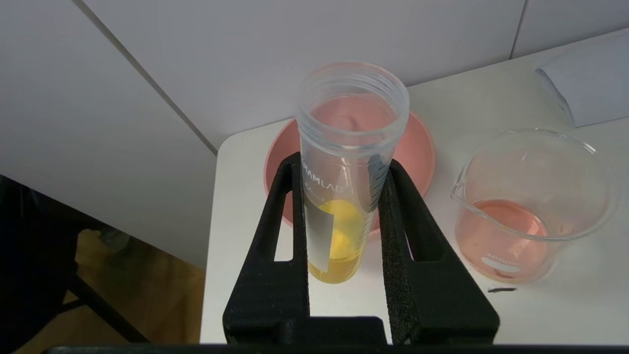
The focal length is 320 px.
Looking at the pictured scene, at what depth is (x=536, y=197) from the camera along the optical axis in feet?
0.897

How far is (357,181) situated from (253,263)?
0.042 metres

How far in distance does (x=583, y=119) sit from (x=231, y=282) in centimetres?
39.2

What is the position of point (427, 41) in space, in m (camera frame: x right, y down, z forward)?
(0.128, -0.147, 0.347)

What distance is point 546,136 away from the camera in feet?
0.674

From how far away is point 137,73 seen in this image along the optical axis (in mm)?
338

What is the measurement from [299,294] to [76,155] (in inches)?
20.74

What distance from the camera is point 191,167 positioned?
50.6 centimetres

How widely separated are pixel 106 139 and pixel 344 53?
342 mm

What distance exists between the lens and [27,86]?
1.128ft

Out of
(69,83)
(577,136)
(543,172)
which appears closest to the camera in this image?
(543,172)

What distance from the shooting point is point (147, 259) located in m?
1.309

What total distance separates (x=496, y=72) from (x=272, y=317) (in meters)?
0.407

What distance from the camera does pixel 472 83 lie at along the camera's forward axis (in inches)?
14.69

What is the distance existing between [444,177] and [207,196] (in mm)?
433

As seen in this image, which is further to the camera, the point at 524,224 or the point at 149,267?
the point at 149,267

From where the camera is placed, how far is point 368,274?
30.1 cm

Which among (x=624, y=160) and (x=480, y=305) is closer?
(x=480, y=305)

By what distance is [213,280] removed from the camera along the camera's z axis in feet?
1.121

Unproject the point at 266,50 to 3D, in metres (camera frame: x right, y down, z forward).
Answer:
(-0.047, -0.131, 0.334)

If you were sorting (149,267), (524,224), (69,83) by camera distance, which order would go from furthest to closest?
(149,267)
(69,83)
(524,224)

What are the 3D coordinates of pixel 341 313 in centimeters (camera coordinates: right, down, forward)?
(2.8, 12.8, 29.1)
